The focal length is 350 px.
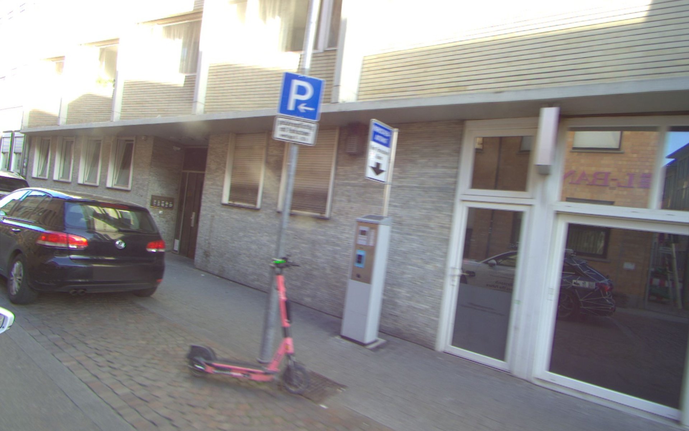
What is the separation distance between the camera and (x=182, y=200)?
11.3 meters

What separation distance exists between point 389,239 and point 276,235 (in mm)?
2687

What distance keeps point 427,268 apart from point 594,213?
204 centimetres

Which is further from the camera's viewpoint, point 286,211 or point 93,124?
point 93,124

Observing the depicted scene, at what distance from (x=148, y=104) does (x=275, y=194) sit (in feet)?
15.6

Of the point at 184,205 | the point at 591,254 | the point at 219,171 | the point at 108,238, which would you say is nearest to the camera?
the point at 591,254

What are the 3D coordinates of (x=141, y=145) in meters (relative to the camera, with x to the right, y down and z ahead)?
(-5.71, -2.14, 9.89)

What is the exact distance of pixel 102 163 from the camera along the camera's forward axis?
10959mm

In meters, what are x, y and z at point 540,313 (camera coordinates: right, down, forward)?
(2.30, 1.00, 4.20)

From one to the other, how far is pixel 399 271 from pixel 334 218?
145cm

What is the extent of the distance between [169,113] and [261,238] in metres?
4.12

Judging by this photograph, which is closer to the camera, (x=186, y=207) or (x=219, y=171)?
(x=219, y=171)

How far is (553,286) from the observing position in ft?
13.9

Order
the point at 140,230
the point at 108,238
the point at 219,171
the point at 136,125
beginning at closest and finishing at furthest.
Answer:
the point at 108,238 → the point at 140,230 → the point at 219,171 → the point at 136,125

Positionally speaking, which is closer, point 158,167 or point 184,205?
point 158,167

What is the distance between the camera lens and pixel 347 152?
18.6 feet

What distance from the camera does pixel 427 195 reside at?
501cm

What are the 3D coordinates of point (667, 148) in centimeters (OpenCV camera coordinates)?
(341, -79, 375)

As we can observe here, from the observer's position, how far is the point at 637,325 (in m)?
3.83

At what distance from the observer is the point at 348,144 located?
18.5 ft

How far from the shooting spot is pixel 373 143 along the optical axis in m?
4.57

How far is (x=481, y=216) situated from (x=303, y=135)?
8.52ft

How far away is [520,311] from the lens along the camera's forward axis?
14.3 feet
